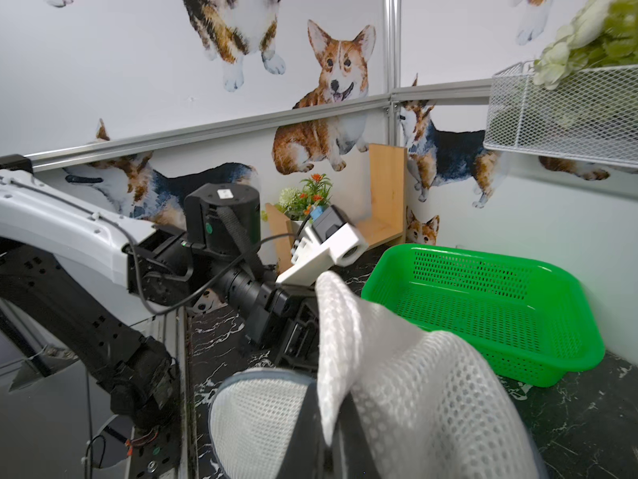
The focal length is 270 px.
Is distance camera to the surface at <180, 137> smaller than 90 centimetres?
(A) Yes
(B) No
(A) Yes
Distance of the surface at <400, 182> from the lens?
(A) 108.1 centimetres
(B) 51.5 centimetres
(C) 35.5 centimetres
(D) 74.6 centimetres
(D) 74.6 centimetres
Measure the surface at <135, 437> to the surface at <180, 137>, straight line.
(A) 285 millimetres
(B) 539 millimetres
(B) 539 millimetres
